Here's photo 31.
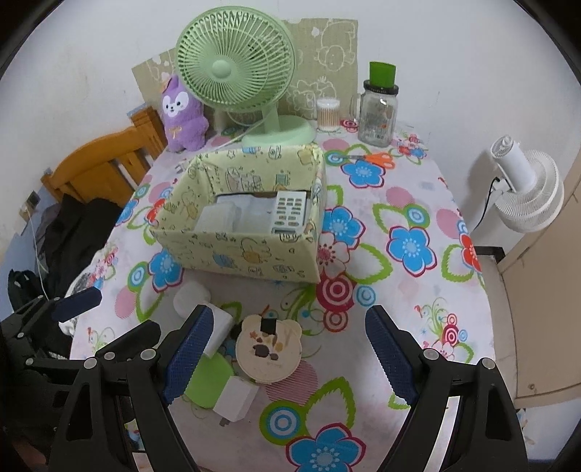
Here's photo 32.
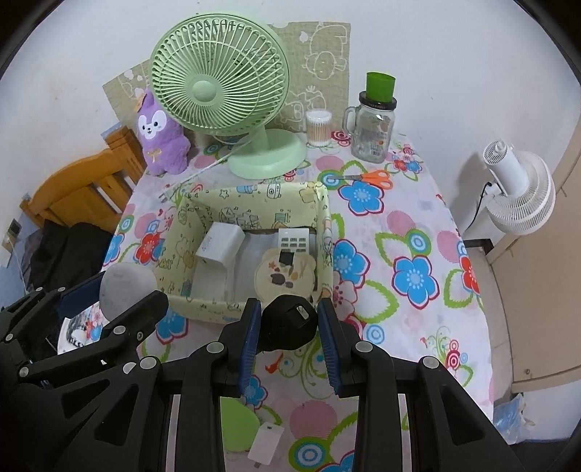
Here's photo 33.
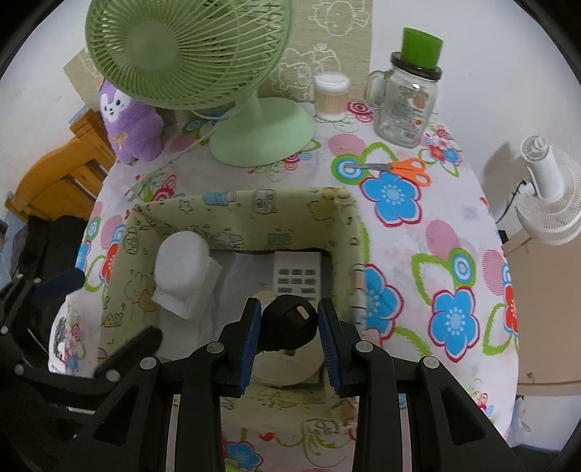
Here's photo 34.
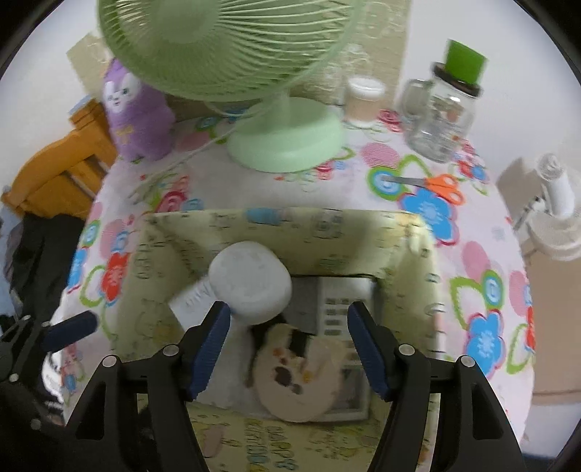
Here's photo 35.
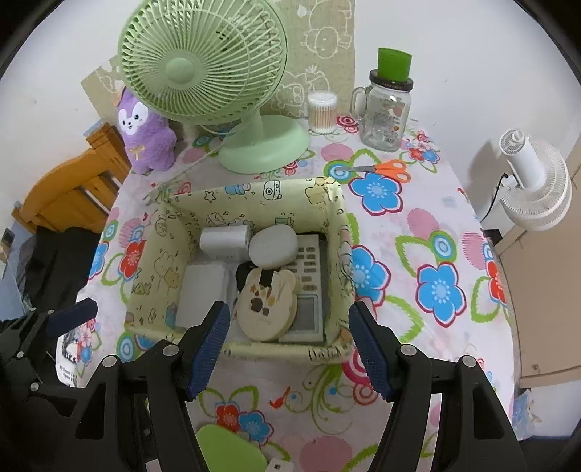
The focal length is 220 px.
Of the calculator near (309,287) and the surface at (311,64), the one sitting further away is the surface at (311,64).
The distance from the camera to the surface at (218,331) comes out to 9.6 cm.
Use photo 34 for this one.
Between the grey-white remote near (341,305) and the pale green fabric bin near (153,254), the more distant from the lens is the grey-white remote.
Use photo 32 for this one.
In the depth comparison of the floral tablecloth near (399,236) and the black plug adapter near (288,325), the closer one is the black plug adapter.
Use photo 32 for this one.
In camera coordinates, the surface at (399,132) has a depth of 48.4 cm.
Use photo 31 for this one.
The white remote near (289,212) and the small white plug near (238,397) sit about 23.8 cm from each other.
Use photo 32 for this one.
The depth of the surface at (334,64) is 35.0 cm.
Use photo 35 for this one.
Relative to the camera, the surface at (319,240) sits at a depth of 25.4 cm.
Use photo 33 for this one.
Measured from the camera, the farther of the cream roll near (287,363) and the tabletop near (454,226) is the tabletop.
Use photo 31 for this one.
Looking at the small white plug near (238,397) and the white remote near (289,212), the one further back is the white remote.
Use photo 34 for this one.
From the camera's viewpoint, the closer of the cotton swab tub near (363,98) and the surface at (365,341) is the surface at (365,341).
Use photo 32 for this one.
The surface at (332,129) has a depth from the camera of 49.1 cm.
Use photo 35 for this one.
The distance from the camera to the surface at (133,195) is 38.6 cm.
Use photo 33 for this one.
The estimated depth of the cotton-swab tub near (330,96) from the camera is 27.9 cm.
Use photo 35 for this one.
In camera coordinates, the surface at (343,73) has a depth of 33.6 cm.
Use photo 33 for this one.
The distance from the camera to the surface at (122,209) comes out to 30.2 cm.
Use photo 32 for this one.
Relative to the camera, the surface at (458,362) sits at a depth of 21.4 cm.
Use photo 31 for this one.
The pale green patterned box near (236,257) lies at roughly 23.9 cm from the camera.
